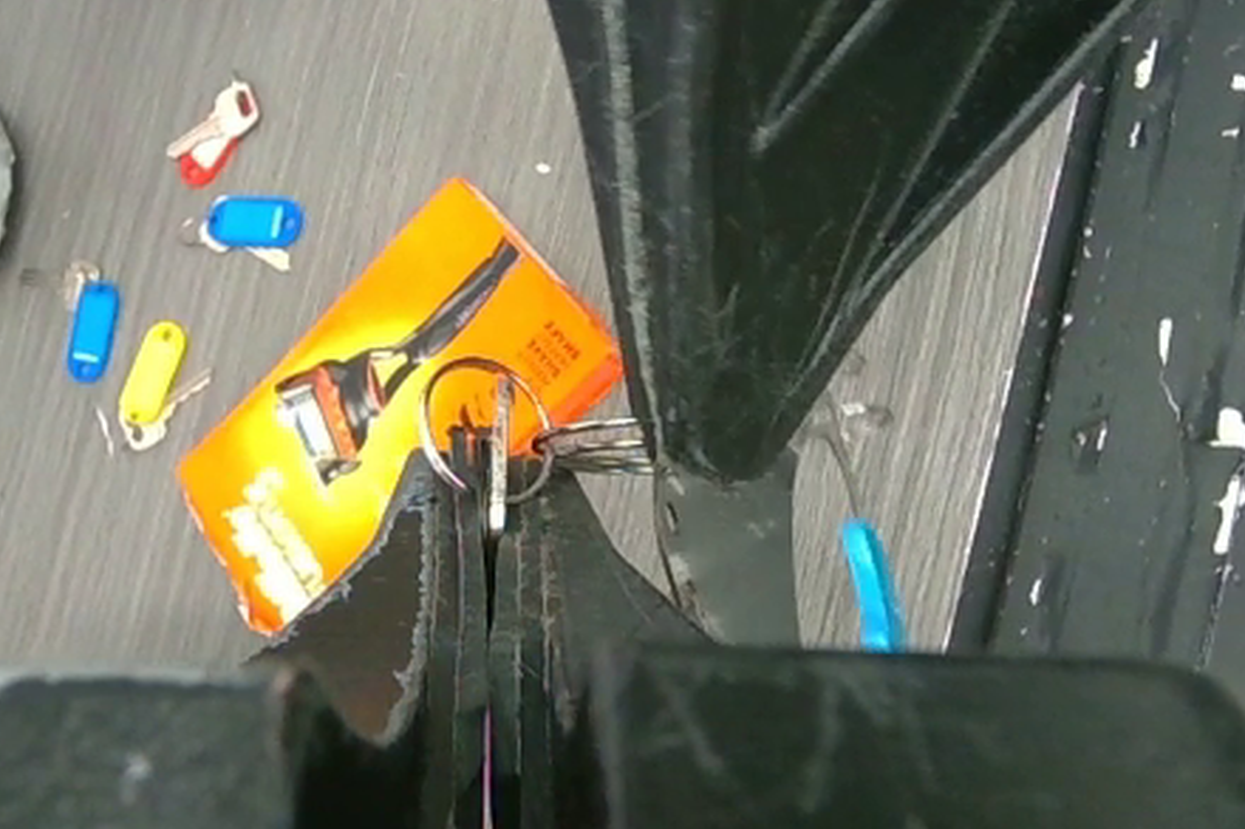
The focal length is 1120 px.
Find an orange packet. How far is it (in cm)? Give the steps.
Position in the image: (290, 485)
Edge pixels: (230, 570), (548, 268)
Apparent size = √((548 - 230)² + (570 - 268)²) = 439 px
True size ≈ 17.8 cm
Distance from the camera = focal length · true size / apparent size = 1120 · 17.8 / 439 = 45.4 cm
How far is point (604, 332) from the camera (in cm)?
41.5
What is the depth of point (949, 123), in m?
0.11
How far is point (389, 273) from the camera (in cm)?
44.6
